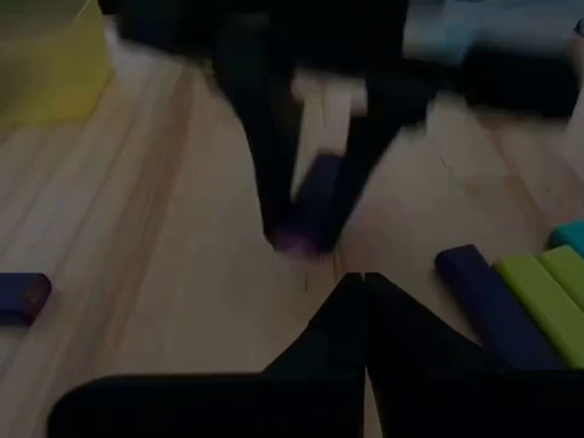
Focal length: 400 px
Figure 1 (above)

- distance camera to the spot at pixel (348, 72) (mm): 163
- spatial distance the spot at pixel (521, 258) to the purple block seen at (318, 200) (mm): 119
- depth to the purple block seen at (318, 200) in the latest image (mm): 190
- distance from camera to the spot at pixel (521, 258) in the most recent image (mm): 205
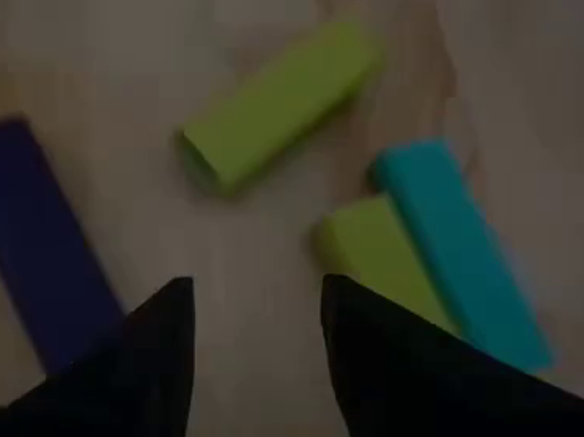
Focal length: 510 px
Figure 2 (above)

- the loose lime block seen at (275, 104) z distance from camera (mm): 164
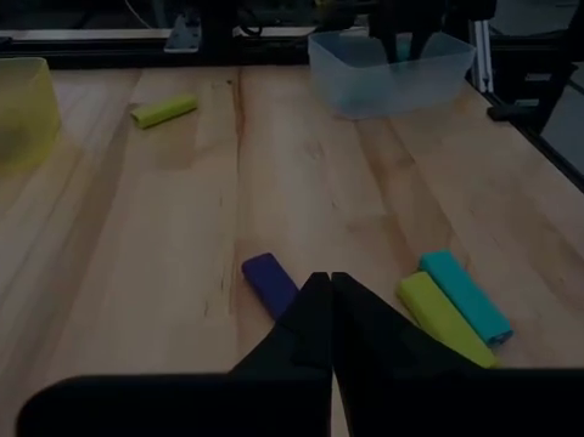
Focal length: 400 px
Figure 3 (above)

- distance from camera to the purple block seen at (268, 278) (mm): 277
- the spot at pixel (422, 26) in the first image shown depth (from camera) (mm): 387
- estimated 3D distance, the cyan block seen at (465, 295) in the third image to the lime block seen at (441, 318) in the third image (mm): 28
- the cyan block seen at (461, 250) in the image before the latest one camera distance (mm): 163
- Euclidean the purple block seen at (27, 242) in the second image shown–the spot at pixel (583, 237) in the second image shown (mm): 185
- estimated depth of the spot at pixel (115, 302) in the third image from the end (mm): 221
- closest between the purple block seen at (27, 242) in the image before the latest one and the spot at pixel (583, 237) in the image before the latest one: purple block seen at (27, 242) in the image before the latest one
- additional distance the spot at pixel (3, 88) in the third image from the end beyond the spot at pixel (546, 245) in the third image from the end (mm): 96
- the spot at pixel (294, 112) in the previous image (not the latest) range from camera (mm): 165
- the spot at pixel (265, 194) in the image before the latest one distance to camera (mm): 169
